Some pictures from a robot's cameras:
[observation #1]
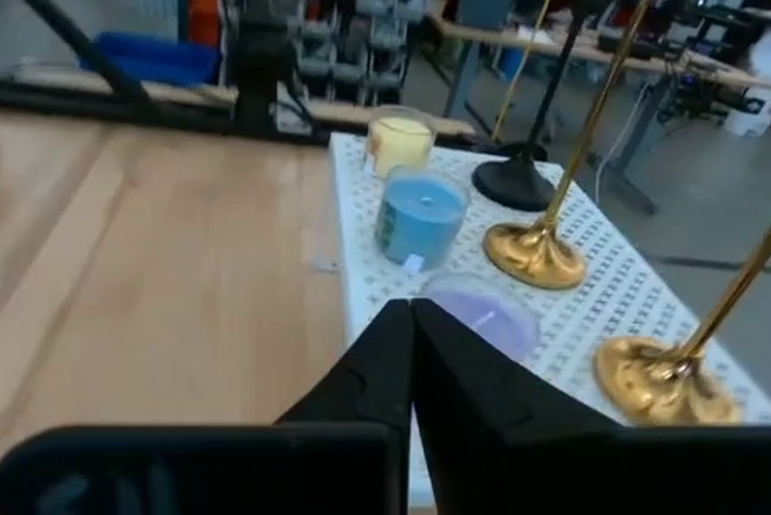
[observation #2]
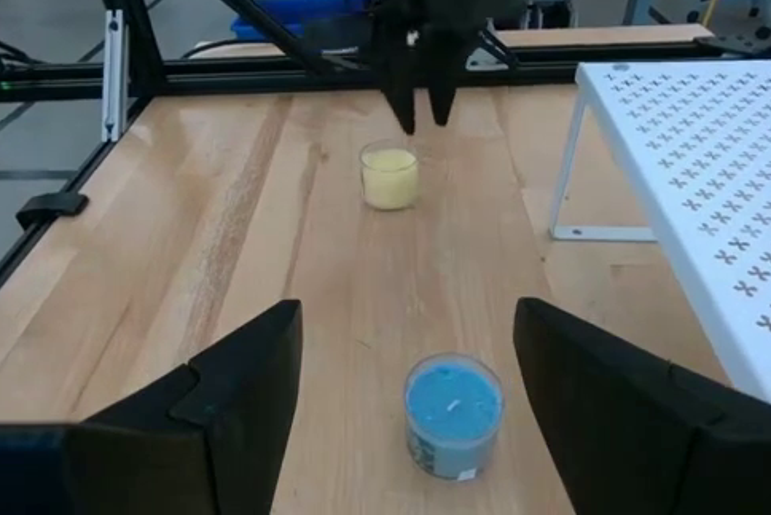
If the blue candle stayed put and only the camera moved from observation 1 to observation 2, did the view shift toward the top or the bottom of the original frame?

the top

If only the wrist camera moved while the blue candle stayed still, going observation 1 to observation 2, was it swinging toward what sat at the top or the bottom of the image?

the top

